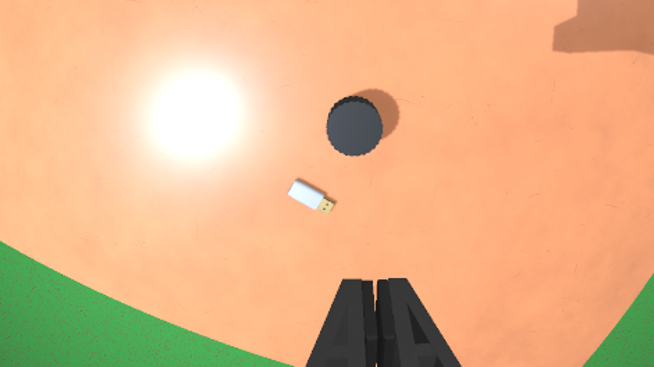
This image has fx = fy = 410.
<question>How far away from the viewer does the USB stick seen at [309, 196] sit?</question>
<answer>About 0.366m.</answer>
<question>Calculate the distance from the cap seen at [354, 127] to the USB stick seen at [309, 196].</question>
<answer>About 0.082m.</answer>
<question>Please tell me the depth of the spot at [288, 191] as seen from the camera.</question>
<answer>About 0.370m.</answer>
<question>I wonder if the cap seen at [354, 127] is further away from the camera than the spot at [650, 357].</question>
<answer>No.</answer>
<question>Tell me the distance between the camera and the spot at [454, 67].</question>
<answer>About 0.328m.</answer>
